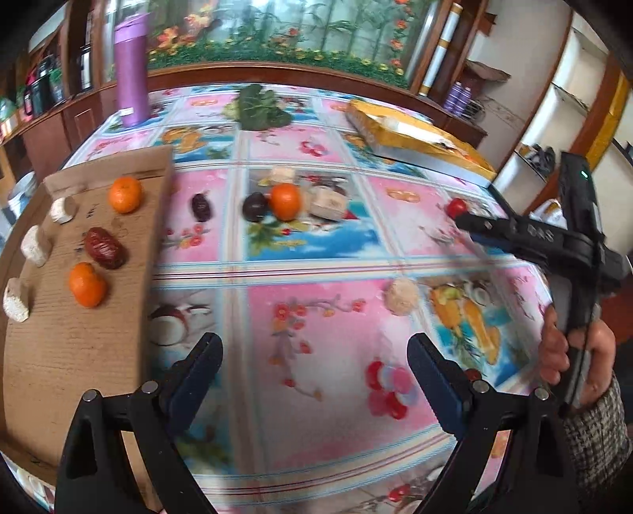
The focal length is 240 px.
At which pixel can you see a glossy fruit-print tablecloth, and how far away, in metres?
(316,308), 0.173 metres

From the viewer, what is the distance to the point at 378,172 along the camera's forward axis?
309 mm

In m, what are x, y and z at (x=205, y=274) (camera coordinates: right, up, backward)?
(-0.082, -0.007, -0.169)

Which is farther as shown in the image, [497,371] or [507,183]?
[507,183]

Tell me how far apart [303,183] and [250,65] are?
43.27 inches

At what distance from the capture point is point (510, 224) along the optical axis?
0.482 ft

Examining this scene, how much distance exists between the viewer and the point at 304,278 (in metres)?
0.186

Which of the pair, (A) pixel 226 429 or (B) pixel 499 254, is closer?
(A) pixel 226 429

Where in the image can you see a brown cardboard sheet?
(79,336)

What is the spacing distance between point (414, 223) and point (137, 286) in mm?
277

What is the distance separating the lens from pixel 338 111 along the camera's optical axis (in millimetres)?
438

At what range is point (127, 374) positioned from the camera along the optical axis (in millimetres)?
108

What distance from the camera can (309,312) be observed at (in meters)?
0.170

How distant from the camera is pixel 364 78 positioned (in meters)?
1.024

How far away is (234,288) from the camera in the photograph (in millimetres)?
168

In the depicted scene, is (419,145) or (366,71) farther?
(366,71)

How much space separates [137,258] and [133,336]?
67 millimetres

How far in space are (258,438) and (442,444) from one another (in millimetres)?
129

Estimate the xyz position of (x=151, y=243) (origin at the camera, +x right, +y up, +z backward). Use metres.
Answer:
(-0.114, 0.016, -0.141)
